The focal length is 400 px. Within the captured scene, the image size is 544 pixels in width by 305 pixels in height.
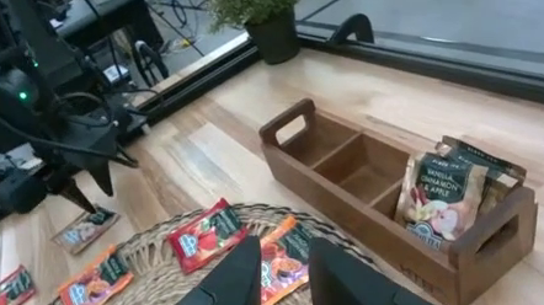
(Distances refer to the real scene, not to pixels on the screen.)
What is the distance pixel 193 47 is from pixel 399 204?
3363mm

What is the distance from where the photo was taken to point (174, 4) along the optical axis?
4.892 meters

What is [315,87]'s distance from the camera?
59.9 cm

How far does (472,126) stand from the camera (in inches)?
16.63

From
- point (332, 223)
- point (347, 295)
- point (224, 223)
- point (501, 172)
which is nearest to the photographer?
point (347, 295)

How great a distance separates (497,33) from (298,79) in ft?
6.786

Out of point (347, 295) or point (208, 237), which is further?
point (208, 237)

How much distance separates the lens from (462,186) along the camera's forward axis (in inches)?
10.62

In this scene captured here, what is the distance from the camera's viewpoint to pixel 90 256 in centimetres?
45.4

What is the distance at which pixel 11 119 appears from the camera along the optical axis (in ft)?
1.183

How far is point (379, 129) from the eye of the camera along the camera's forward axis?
1.537 ft

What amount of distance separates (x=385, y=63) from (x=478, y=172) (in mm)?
337

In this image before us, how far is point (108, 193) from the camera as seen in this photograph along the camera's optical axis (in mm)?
527

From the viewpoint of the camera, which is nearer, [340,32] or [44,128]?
[44,128]

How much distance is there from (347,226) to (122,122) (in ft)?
1.490

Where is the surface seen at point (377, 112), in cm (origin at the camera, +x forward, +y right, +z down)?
(49.7, 12.6, -4.7)

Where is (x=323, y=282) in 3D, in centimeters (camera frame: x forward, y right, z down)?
(8.9, 1.1, 2.9)

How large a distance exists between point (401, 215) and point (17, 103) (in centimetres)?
34.6

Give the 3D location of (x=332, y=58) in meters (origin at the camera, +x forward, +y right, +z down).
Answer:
(0.658, 0.096, -0.149)

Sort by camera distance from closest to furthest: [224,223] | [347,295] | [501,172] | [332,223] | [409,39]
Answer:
[347,295]
[501,172]
[332,223]
[224,223]
[409,39]

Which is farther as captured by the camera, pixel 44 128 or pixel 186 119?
pixel 186 119

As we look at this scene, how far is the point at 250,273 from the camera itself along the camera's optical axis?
0.080 metres

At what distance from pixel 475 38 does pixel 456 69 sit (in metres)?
2.096
